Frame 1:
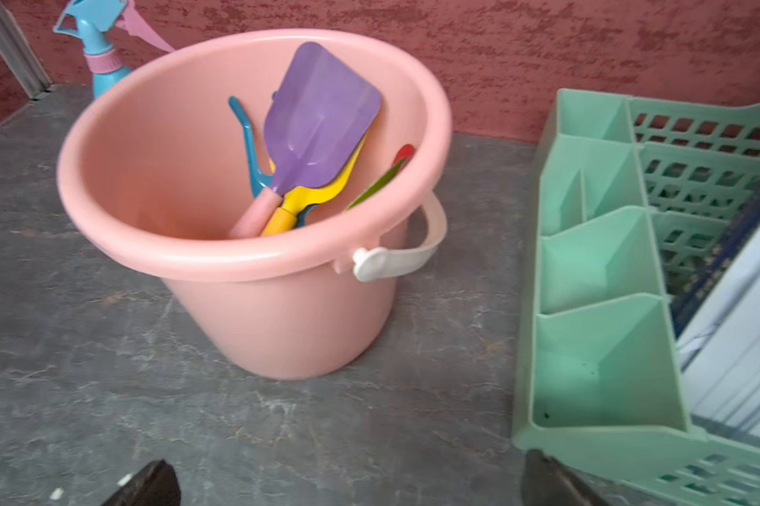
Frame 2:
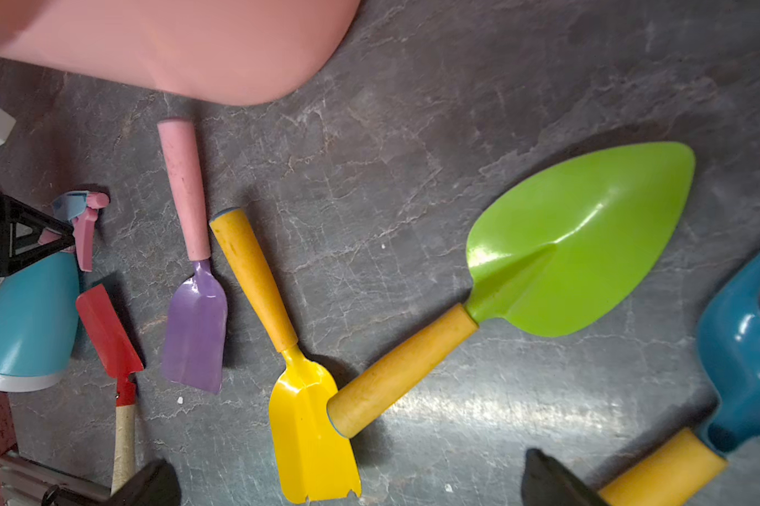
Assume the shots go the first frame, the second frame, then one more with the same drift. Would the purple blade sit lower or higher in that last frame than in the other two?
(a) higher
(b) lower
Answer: b
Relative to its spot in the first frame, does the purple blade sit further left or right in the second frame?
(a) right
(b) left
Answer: b
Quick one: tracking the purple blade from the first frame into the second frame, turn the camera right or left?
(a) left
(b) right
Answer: a
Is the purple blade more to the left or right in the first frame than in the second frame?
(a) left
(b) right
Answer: b
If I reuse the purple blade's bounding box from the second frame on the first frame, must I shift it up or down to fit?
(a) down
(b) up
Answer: b
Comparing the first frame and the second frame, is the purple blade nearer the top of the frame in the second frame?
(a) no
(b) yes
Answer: a
